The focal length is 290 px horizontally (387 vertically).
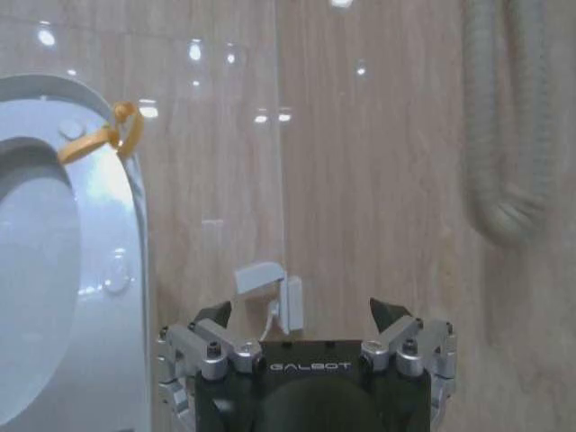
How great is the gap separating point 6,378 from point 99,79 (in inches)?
22.33

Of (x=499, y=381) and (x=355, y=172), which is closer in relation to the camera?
(x=499, y=381)

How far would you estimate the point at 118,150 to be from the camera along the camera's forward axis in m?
0.470

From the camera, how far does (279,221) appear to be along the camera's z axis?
0.809 meters

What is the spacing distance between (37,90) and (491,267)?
696 millimetres

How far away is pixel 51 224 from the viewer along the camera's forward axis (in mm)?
464

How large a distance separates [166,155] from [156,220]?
0.435 ft

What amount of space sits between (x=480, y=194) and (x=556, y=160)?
0.058m

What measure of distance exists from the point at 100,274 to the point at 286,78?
1.932 ft

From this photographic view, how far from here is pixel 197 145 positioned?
787 mm

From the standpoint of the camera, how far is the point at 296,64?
724 mm

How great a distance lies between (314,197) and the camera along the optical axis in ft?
2.053

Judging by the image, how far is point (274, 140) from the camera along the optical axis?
838 millimetres

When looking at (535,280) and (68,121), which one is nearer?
(535,280)

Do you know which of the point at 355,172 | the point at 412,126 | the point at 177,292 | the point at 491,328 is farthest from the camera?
the point at 177,292

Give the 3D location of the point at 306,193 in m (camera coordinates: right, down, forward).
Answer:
(0.034, -0.047, 0.674)

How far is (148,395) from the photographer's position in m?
0.389

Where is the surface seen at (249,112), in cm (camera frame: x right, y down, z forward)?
(-11.9, -23.1, 83.3)

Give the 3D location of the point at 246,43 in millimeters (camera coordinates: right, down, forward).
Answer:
(-134, -392, 860)

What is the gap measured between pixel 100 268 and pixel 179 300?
13.92 inches

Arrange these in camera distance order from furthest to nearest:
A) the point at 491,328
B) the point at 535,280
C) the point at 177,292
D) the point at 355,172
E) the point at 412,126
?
the point at 177,292
the point at 355,172
the point at 412,126
the point at 491,328
the point at 535,280

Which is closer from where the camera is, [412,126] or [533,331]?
[533,331]

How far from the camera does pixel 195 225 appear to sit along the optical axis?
0.762 metres
